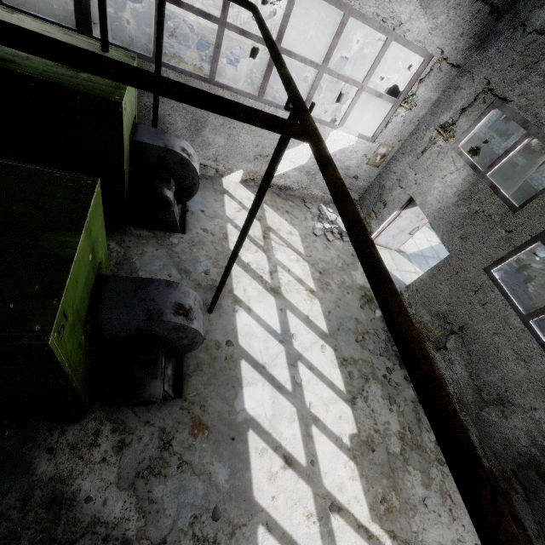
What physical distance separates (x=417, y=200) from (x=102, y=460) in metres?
9.63

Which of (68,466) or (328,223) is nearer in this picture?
(68,466)

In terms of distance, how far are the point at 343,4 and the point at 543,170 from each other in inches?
1146

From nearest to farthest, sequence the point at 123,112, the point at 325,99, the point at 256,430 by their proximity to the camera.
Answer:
the point at 123,112 < the point at 256,430 < the point at 325,99

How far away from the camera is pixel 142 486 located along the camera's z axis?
4.02 metres

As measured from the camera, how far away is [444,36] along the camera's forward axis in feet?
22.4

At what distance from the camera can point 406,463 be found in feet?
18.9

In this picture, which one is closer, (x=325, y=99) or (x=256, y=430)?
(x=256, y=430)

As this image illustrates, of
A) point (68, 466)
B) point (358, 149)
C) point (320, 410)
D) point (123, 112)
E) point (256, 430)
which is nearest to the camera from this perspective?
point (68, 466)

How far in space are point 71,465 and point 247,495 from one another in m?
2.65

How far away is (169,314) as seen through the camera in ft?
12.2

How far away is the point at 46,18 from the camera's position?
5.50 meters

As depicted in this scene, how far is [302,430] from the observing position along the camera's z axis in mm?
5348

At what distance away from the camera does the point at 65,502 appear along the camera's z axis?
3.65m

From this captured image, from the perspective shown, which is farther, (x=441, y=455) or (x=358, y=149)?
(x=358, y=149)

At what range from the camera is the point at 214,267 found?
269 inches

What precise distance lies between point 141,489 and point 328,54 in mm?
9631

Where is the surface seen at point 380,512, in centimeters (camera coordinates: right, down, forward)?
(198, 442, 502)

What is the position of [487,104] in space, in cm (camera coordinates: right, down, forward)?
(536, -419, 680)

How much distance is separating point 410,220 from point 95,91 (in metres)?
9.24

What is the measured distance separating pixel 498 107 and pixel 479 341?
18.6 feet

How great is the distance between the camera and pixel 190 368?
5.23 metres

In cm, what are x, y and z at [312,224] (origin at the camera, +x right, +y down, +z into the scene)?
(138, -168, 952)
